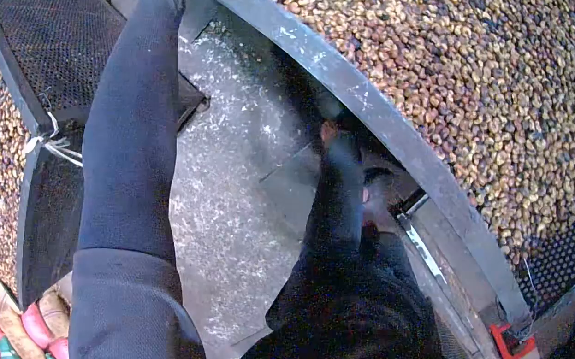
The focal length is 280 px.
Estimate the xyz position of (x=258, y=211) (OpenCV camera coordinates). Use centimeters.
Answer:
(-14.9, 16.8, 146.1)

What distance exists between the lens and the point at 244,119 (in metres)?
1.32

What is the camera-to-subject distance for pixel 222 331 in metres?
1.81

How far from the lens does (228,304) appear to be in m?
1.72

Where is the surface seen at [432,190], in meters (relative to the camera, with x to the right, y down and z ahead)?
(0.180, 0.012, 0.317)

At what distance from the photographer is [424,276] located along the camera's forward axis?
1278mm

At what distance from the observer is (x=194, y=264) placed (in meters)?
1.68

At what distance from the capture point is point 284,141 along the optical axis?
1.32 metres

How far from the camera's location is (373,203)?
1.24 meters

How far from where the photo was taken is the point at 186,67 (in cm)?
127.6

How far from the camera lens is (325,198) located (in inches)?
26.43

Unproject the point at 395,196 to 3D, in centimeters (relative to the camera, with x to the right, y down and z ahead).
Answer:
(50.9, 7.8, 126.3)
